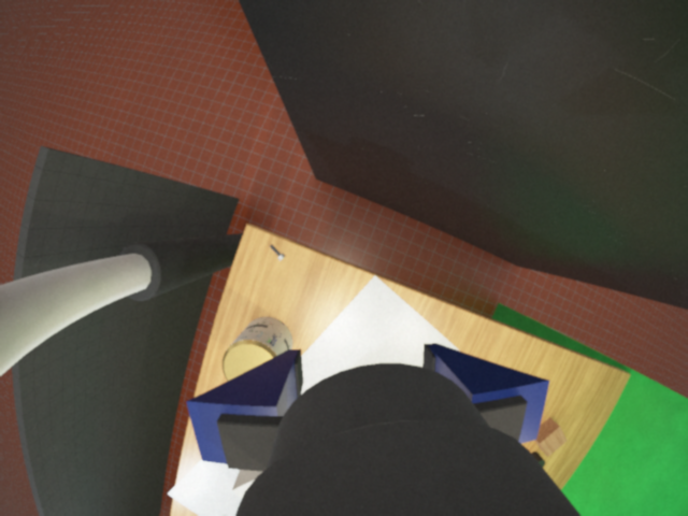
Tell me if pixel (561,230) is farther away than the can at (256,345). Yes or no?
Yes.

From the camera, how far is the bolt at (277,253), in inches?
18 in.

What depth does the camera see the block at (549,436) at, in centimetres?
46 cm.

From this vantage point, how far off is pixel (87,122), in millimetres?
1092 mm.

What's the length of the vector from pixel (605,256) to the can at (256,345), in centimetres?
55 cm.

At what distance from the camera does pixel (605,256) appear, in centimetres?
44 cm.

